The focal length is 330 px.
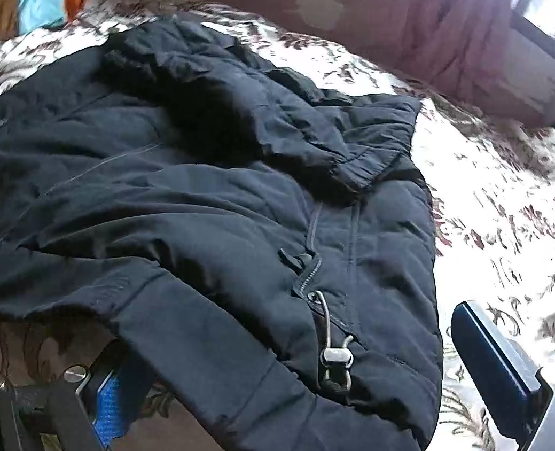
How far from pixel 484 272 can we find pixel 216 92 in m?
0.351

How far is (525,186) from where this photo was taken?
81.2 centimetres

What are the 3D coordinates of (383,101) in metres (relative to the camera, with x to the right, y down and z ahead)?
(0.173, -0.204, 0.501)

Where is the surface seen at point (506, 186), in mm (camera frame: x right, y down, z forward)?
(626, -104, 749)

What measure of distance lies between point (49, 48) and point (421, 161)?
0.846m

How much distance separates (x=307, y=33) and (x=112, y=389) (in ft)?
4.940

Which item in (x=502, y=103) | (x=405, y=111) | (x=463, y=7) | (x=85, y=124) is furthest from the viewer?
(x=502, y=103)

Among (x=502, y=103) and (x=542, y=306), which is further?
(x=502, y=103)

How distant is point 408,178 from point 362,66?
795 millimetres

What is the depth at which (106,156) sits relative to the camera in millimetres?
253

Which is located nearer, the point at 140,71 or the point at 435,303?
the point at 435,303

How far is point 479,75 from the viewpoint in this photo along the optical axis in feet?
3.539

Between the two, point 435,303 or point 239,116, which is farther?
point 239,116

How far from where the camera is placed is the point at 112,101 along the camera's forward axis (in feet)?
1.029

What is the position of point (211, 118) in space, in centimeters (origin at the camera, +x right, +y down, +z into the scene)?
(-7.0, -11.0, 32.9)

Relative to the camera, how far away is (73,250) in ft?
0.534

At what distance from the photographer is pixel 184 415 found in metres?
0.175

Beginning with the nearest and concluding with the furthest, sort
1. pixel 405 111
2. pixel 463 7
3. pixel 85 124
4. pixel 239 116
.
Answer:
pixel 85 124 < pixel 239 116 < pixel 405 111 < pixel 463 7

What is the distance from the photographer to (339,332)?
0.182m

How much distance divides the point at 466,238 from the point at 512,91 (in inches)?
49.14

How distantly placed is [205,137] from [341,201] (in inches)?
5.98

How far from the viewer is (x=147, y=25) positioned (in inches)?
15.66

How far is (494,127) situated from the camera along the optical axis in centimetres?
108.6
